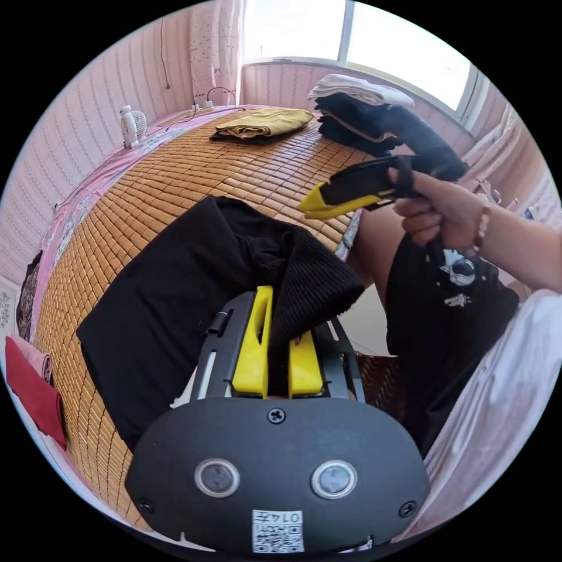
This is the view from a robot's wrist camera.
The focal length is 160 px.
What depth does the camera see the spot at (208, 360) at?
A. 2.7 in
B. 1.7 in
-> A
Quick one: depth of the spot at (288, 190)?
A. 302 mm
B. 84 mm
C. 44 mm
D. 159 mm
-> A
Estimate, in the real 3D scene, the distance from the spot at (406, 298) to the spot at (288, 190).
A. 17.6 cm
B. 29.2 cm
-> B
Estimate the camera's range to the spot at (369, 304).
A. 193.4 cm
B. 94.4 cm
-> B
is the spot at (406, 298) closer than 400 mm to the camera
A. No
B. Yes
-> B
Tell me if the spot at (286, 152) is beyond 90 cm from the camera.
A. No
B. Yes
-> A
